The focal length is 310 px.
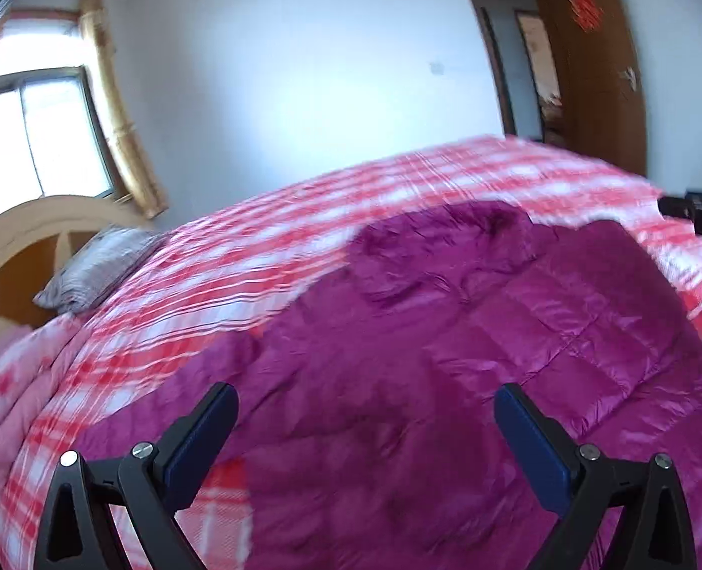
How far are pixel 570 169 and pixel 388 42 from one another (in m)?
1.742

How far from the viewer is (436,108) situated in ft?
6.097

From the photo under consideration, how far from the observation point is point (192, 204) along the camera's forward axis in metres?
2.126

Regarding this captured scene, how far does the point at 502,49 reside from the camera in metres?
2.696

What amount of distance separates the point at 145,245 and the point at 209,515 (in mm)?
1210

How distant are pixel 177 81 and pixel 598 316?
254.1cm

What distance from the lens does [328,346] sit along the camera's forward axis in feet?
0.951

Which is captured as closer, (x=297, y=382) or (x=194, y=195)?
(x=297, y=382)

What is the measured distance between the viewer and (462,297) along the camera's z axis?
30.2cm

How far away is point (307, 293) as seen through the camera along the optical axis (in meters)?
0.374

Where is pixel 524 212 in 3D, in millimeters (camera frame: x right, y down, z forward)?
(213, -91, 329)

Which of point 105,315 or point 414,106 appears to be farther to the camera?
point 414,106

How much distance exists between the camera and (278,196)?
1121 mm

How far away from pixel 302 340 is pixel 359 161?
197.5 centimetres

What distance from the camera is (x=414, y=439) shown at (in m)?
0.183

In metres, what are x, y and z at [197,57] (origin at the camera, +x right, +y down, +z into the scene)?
(-1.111, -1.626, 1.534)

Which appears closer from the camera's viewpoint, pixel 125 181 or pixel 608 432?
pixel 608 432

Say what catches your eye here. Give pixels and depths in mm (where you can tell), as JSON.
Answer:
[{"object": "big purple puffy jacket", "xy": [462, 351], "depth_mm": 229}, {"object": "bed", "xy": [272, 251], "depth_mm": 613}, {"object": "grey pillow", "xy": [97, 271]}, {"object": "rounded wooden headboard", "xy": [17, 231]}]
